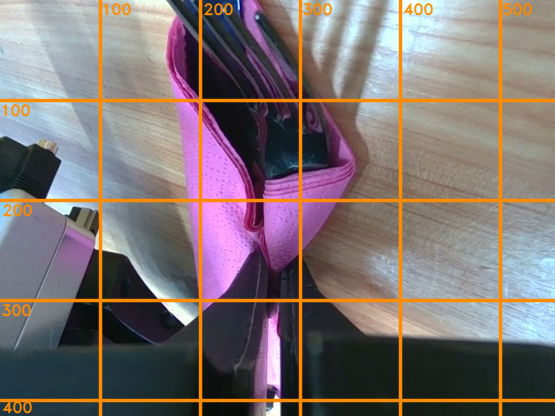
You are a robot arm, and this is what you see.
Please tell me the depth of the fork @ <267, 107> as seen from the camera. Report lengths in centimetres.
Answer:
10.5 cm
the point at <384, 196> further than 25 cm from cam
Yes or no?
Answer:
no
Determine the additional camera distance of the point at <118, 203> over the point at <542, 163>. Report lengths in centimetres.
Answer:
12.3 cm
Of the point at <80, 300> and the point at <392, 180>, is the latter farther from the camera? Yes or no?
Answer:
no
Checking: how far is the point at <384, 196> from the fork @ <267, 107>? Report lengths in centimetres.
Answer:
3.5 cm
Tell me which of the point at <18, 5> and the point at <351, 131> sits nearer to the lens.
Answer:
the point at <351, 131>
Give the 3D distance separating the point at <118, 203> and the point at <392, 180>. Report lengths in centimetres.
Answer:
14.1 cm
